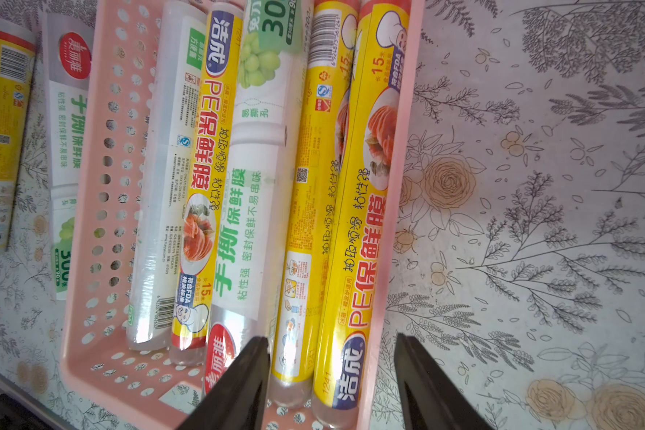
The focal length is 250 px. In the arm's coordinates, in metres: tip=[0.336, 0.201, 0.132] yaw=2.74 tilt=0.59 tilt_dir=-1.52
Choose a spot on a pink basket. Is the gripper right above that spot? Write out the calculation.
Pink basket: pixel (134, 382)
Going straight down, the gripper lands at: (364, 298)
Error right in the image ≈ -0.185 m
Error up in the image ≈ -0.072 m
Image right, in the arm's axes = (cos(yaw), sin(yaw)) = (cos(2.74), sin(2.74)) = (-0.920, 0.391)
Image up, in the arm's axes = (-sin(yaw), cos(yaw)) = (-0.391, -0.920)
Move = error right × image right + error up × image up = -0.185 × (-0.920, 0.391) + (-0.072) × (-0.391, -0.920) = (0.198, -0.006) m
Goal = tip + move = (0.336, 0.201) + (0.198, -0.006) = (0.534, 0.195) m
Length of the move = √(0.198² + (-0.006)²) = 0.198 m
Lined up (within 0.02 m)? 0.198 ≥ 0.02, so no
